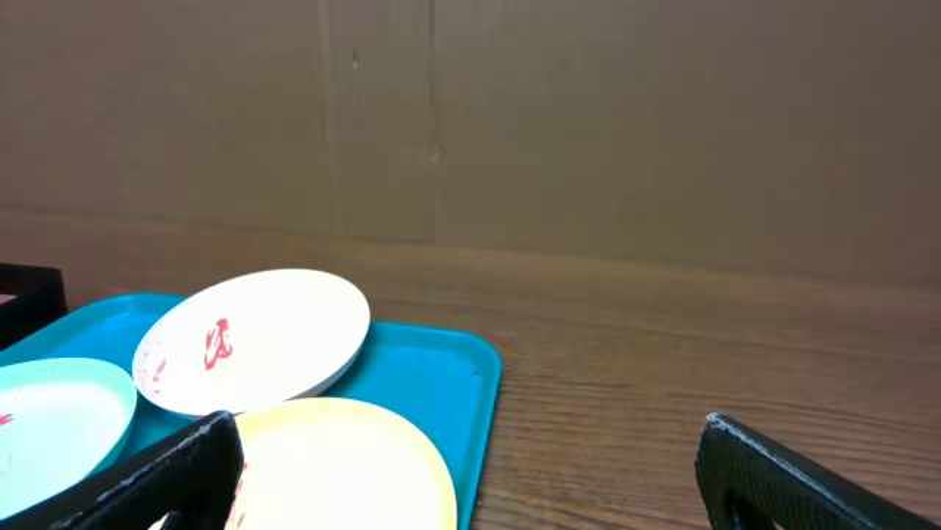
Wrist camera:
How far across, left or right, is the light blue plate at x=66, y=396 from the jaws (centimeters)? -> 30.5 to the left
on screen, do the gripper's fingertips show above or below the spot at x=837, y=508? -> above
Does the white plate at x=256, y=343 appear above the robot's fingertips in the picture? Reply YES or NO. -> YES
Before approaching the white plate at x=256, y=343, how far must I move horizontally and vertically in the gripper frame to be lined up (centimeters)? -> 18.3 to the left and 16.3 down
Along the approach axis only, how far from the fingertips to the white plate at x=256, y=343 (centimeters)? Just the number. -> 27.2
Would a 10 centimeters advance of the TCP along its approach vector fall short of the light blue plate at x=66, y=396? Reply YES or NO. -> YES
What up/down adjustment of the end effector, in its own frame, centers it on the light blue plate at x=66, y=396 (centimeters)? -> 17.0 down
